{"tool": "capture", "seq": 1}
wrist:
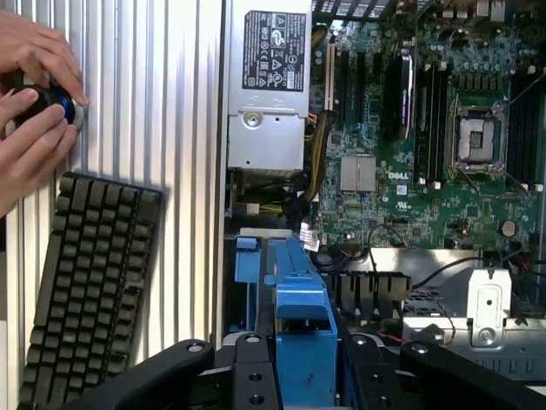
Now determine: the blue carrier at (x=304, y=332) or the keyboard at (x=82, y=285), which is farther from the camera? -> the keyboard
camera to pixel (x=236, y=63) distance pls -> 11.1 in
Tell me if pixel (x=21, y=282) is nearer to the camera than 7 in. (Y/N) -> N
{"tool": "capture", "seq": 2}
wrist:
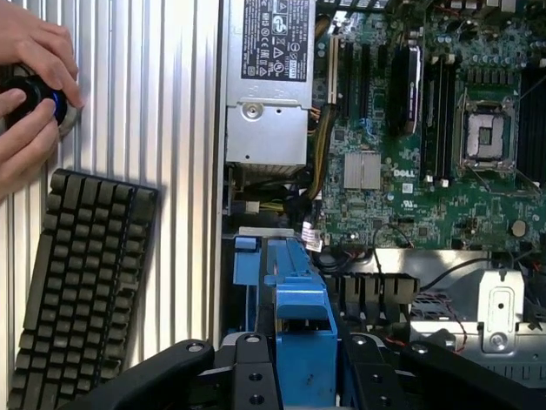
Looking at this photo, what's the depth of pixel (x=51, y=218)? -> 15.5 in
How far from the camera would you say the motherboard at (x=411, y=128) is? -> 14.0 in
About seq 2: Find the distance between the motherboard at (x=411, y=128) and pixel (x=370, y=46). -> 5.3 in
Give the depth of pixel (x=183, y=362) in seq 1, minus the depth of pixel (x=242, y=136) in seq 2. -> -6.9 in
